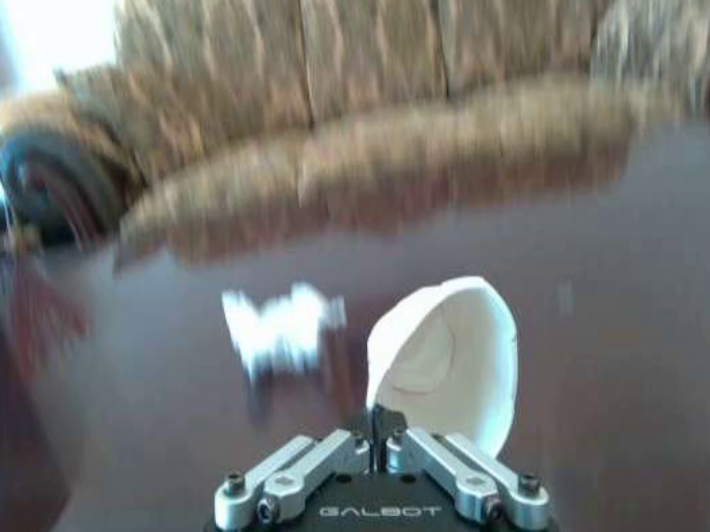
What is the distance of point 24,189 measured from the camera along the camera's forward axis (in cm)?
126.9

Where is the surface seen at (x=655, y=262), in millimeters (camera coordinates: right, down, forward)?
(331, -3, 491)

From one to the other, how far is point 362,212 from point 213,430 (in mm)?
428

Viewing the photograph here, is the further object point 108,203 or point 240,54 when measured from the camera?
point 240,54

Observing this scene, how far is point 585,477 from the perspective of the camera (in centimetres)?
29.7

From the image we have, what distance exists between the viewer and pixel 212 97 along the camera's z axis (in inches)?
69.76

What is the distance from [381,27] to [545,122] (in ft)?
2.521

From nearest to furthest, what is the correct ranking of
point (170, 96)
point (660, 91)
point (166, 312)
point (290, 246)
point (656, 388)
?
point (656, 388)
point (166, 312)
point (290, 246)
point (660, 91)
point (170, 96)

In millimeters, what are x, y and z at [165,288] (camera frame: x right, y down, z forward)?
(-285, 25, 649)

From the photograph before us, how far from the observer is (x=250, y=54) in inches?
69.30

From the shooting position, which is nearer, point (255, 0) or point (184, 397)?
point (184, 397)

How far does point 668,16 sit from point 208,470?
164.8cm

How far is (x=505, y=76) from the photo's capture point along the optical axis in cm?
175.0

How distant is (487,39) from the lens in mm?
1733

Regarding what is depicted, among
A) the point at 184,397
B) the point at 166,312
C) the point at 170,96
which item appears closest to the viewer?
the point at 184,397

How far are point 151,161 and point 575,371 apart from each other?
53.55 inches

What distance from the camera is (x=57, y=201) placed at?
1.287 metres

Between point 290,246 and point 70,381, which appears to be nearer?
point 70,381

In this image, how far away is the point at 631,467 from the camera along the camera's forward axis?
0.297 metres

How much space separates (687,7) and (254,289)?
1.453 metres

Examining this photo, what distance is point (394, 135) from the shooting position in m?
1.336

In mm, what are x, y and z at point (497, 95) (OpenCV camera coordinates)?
(521, -470, 1633)

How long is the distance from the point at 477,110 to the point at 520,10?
0.456 metres
